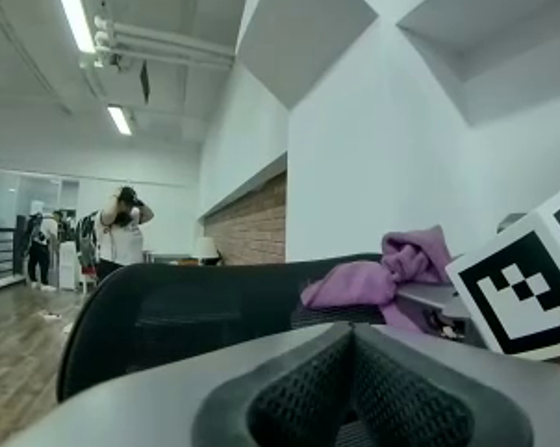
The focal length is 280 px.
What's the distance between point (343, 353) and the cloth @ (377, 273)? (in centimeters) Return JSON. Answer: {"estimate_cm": 16}
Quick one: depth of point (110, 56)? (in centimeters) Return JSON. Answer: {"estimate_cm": 251}
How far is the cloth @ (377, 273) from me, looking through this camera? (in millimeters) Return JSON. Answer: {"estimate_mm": 242}
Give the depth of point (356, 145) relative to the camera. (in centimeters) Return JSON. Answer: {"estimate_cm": 43}
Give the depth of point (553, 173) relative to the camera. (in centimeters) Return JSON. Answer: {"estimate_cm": 27}
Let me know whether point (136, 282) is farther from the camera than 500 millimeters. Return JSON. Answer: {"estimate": false}
